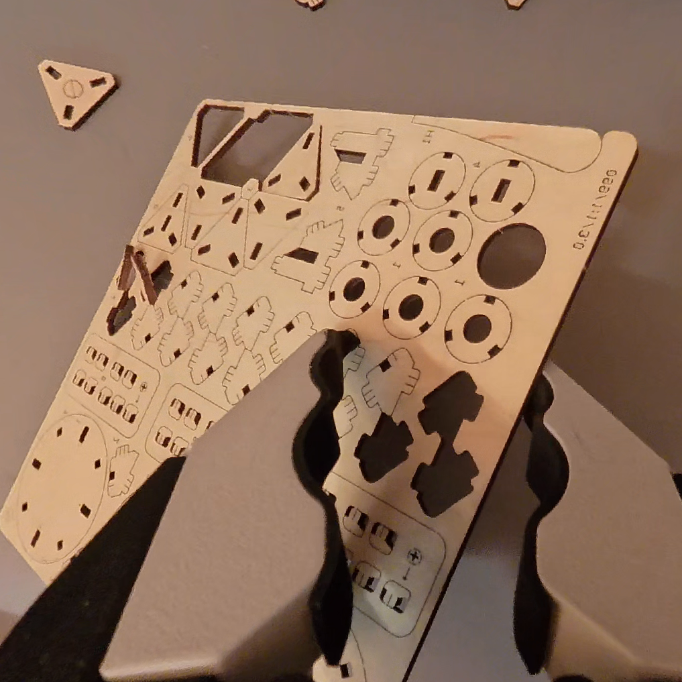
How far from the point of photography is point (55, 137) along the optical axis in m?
0.26

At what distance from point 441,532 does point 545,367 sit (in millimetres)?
44

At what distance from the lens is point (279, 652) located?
0.212 ft

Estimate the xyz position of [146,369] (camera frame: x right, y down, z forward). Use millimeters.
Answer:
(-65, 12, 206)

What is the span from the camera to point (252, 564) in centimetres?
7.5

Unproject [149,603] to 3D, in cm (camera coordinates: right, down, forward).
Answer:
(-2.4, 3.4, 7.2)

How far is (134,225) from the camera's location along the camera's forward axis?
25.2 centimetres

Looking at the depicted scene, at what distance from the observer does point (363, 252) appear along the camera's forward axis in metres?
0.16

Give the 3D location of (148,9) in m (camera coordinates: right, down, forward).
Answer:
(-0.076, -0.138, 0.269)

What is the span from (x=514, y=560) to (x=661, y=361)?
0.371 feet

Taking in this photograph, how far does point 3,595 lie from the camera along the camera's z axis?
228 mm

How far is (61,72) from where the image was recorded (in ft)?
0.86

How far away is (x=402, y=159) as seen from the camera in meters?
0.16

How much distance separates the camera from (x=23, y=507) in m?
0.23
